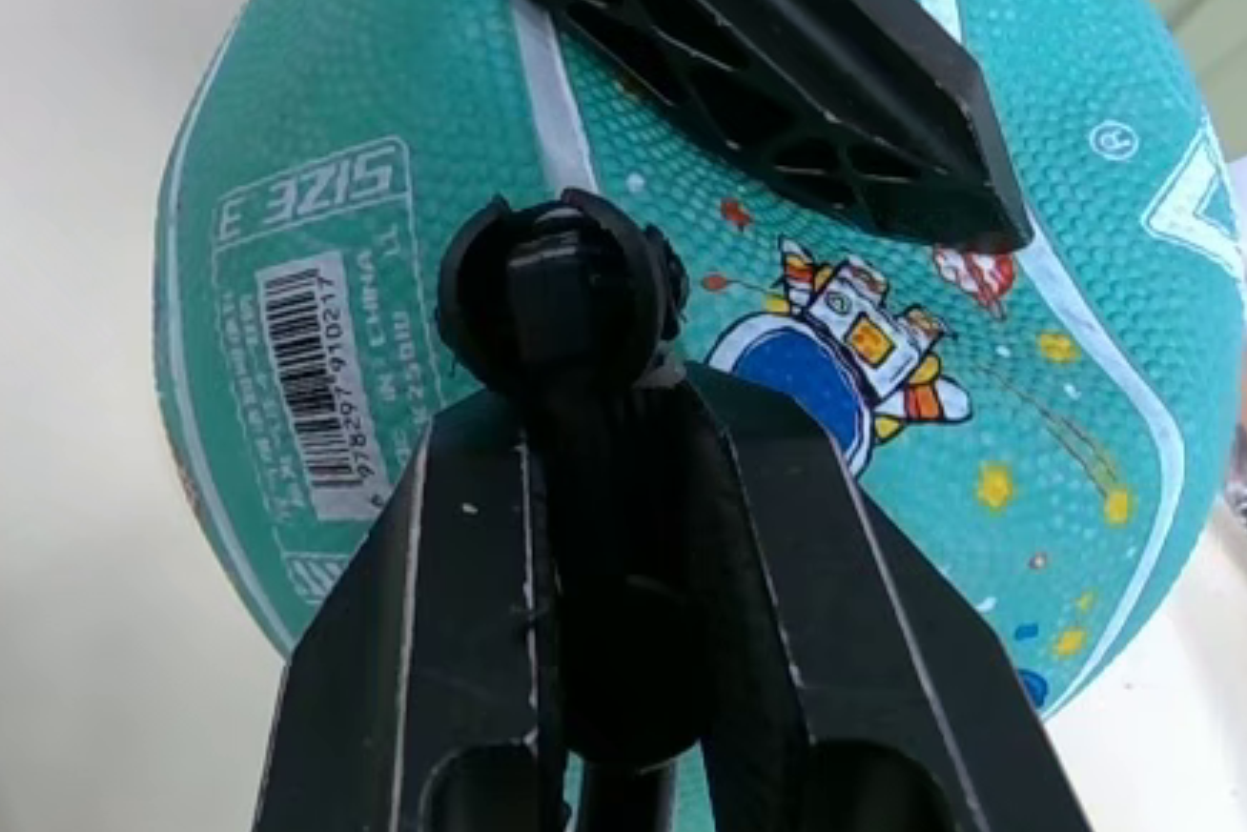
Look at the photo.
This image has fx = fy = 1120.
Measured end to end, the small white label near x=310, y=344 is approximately 29 mm.
